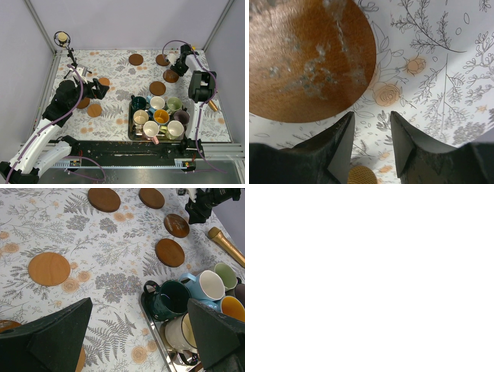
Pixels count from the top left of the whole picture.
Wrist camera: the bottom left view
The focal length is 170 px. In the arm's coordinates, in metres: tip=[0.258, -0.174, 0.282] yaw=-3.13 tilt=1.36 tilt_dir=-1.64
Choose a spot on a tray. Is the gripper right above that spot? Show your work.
Tray: at (156, 335)
Where the gripper would land: (96, 340)
Gap right in the picture ≈ 0.147 m
Gap up in the picture ≈ 0.018 m
Picture right, in the arm's axes = (cos(yaw), sin(yaw)) = (cos(-3.13), sin(-3.13)) = (-1.000, -0.012)
Picture up, in the arm's axes = (-sin(yaw), cos(yaw)) = (0.012, -1.000)
Move = gap right × picture right + gap up × picture up = 0.147 × (-1.000, -0.012) + 0.018 × (0.012, -1.000) = (-0.147, -0.020) m
New position = tip + move = (0.258, -0.174) + (-0.147, -0.020) = (0.111, -0.194) m
Distance to move = √((-0.147)² + (-0.020)²) = 0.148 m
Lined up (within 0.02 m)? 0.148 ≥ 0.02, so no
